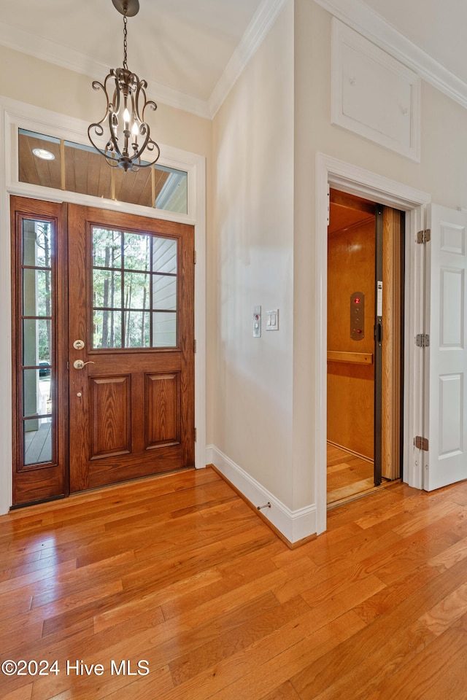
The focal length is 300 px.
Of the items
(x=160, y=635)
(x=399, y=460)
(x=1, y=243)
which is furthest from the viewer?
(x=399, y=460)

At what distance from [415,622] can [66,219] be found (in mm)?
2921

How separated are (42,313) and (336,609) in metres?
2.38

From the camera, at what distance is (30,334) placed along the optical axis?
2082 millimetres

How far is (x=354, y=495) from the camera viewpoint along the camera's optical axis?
2.18m

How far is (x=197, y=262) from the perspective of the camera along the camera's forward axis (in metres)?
2.58

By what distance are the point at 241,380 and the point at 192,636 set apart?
1.39 metres

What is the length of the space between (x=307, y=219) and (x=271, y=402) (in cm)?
108

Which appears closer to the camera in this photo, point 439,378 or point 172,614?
point 172,614

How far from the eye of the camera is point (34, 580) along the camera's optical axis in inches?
56.4

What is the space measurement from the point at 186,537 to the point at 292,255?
1.69 m

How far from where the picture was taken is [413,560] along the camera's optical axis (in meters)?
1.55

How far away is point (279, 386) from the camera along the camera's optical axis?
1.77 m

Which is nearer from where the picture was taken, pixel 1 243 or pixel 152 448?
pixel 1 243

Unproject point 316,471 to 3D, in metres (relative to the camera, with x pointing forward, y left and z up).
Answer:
(1.73, -0.47, -0.70)

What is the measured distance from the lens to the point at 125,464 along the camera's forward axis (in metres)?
2.37

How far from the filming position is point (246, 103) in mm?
2082

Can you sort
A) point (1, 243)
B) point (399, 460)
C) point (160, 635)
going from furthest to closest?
point (399, 460) → point (1, 243) → point (160, 635)

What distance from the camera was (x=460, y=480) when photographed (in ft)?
7.80

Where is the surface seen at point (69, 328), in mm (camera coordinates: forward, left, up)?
(2170, 1176, 154)

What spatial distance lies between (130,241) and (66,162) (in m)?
0.66

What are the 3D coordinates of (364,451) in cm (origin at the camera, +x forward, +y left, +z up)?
(283, -122, -95)
